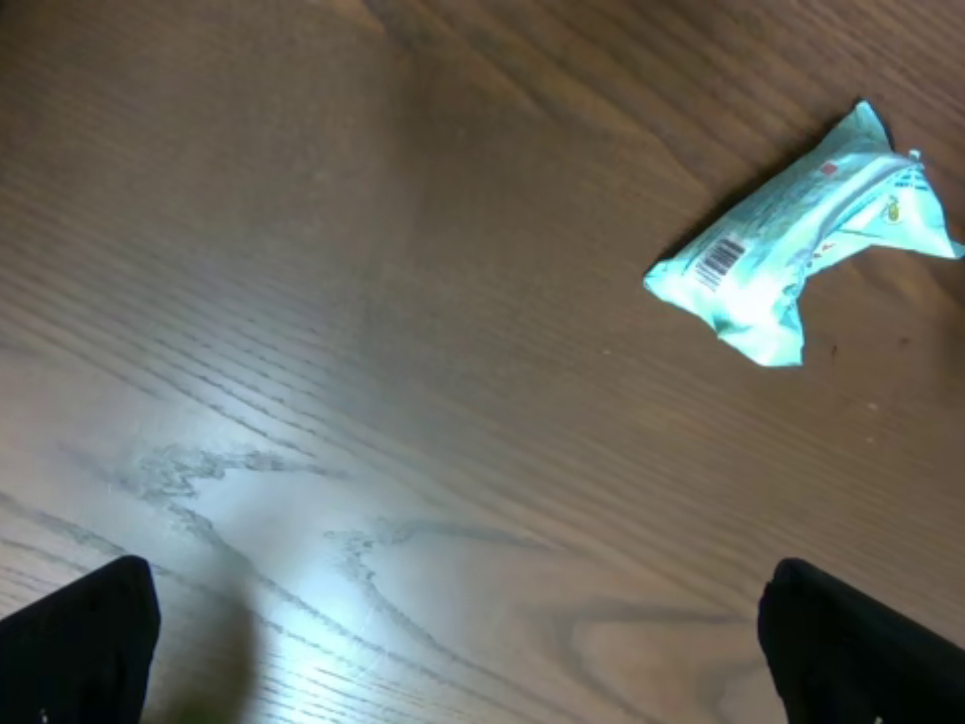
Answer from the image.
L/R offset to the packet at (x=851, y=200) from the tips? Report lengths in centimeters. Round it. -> 16 cm to the right
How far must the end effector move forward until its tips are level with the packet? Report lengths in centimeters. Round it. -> 19 cm
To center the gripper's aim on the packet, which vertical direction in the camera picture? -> up
